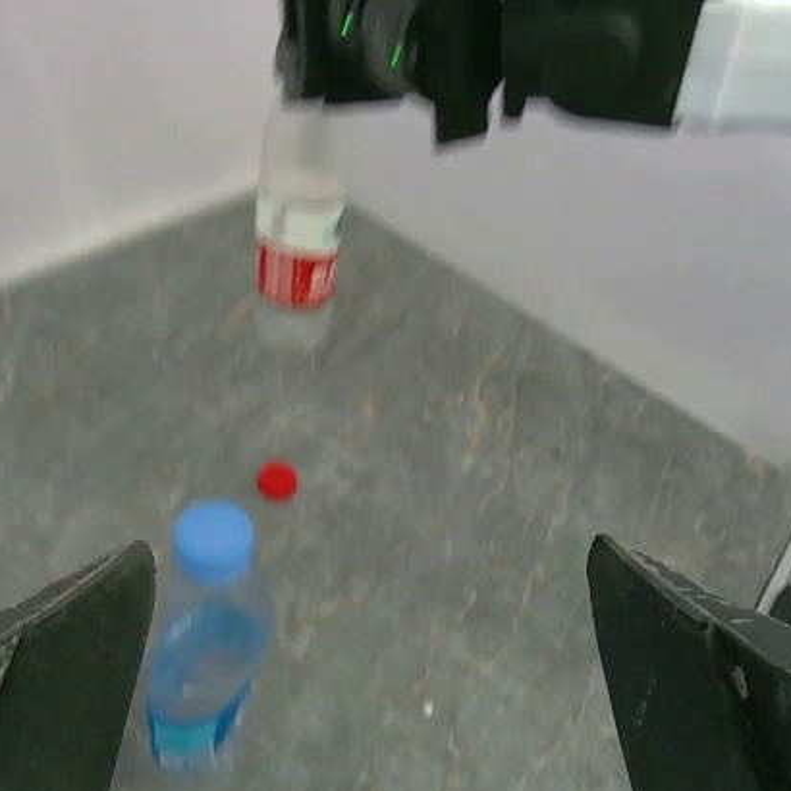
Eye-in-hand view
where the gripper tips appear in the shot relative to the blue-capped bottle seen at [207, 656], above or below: above
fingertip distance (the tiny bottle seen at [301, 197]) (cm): 42
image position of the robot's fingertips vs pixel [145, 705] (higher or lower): higher
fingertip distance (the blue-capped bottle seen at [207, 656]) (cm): 22
